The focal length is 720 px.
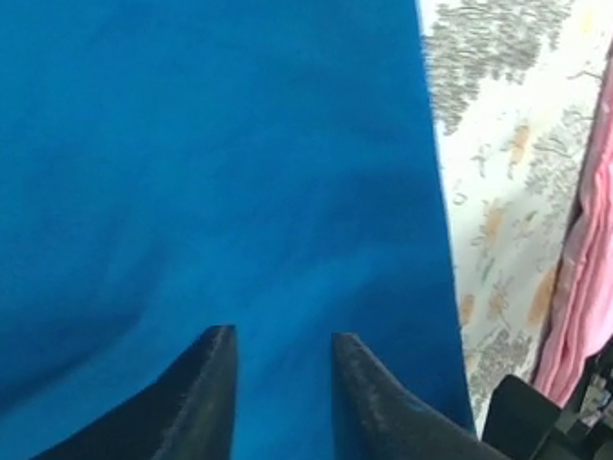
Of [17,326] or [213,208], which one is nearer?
[17,326]

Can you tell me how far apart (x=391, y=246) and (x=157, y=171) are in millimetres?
103

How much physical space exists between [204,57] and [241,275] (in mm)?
57

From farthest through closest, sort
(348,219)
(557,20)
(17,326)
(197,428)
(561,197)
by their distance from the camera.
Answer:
(561,197) > (557,20) > (348,219) > (17,326) > (197,428)

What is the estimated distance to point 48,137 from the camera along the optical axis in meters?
0.121

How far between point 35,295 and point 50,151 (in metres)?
0.027

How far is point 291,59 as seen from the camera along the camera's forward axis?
0.161 m

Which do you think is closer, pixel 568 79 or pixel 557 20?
pixel 557 20

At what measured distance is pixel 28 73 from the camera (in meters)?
0.115

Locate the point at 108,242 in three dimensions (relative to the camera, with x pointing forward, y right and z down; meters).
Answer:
(0.139, -0.039, 0.003)

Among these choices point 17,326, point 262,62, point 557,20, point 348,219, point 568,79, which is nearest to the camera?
point 17,326

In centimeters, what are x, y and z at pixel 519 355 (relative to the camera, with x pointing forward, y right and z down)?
(41.3, 12.3, 7.3)

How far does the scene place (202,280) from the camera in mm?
165

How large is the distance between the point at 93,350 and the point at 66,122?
4.9 cm

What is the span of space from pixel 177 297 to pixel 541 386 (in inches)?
13.90

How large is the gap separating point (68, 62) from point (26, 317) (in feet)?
0.153

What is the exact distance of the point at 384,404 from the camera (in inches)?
3.92

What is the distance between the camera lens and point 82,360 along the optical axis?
143mm

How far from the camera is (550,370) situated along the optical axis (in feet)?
1.458

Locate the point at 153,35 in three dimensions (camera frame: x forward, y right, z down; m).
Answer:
(0.130, -0.028, -0.035)

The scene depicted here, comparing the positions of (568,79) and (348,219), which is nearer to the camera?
(348,219)

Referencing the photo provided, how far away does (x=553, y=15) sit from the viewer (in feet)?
0.918

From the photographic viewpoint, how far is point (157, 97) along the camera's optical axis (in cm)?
13.6
